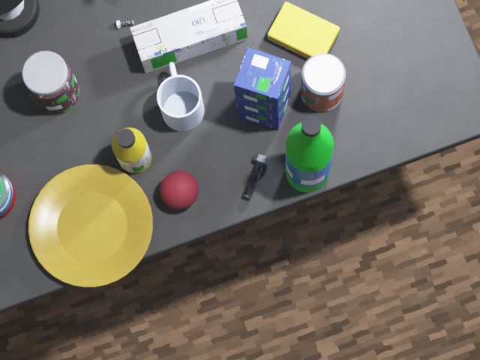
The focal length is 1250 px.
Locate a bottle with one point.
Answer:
(131, 151)

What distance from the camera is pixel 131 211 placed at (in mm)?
2163

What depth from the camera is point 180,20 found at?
217.5 centimetres

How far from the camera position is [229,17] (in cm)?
217.3

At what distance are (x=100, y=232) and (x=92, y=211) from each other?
0.040 metres

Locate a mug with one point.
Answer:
[180, 101]

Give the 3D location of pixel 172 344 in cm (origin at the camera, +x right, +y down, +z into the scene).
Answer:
(-15.4, 37.3, 283.1)

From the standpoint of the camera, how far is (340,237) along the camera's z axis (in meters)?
2.874

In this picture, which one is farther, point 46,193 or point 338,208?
point 338,208

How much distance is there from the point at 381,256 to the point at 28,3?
1063 mm

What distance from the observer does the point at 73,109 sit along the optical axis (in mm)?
2217

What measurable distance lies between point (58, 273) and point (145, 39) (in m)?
0.431

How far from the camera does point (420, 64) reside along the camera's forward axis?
7.264ft

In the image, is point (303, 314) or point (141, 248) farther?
point (303, 314)

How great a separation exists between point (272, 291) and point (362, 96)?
775 millimetres

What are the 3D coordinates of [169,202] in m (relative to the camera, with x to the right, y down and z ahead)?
(-0.121, 0.039, 2.124)

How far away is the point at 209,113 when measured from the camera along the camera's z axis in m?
2.207

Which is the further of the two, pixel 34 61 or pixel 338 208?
pixel 338 208

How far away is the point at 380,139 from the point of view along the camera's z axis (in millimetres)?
2185
